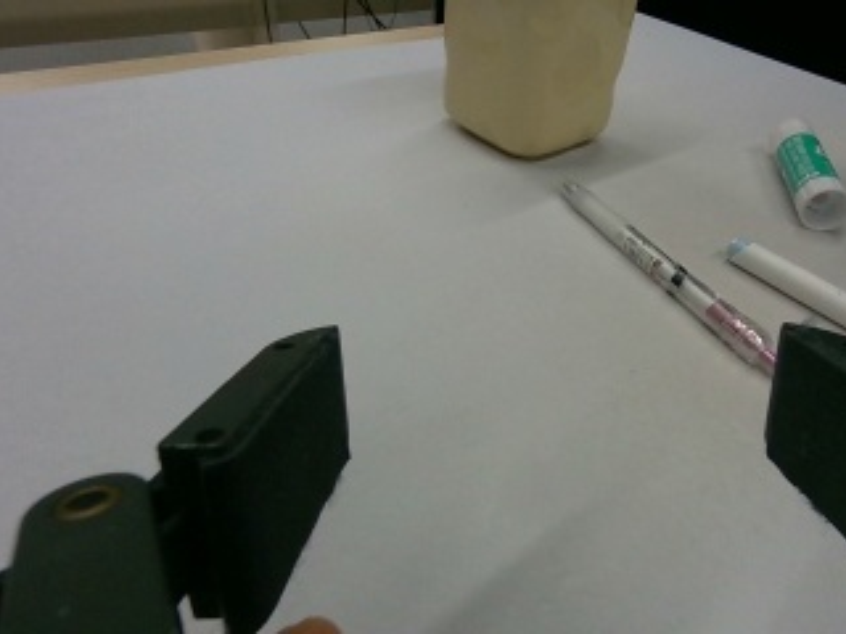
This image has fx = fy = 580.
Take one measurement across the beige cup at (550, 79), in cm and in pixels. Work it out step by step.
Actual span ≈ 9.6 cm
Edge pixels: (445, 79), (614, 79)
Span in pixels = 614 - 445 = 169 px
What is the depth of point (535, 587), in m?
0.145
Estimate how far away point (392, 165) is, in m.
0.310
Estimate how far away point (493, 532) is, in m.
0.156
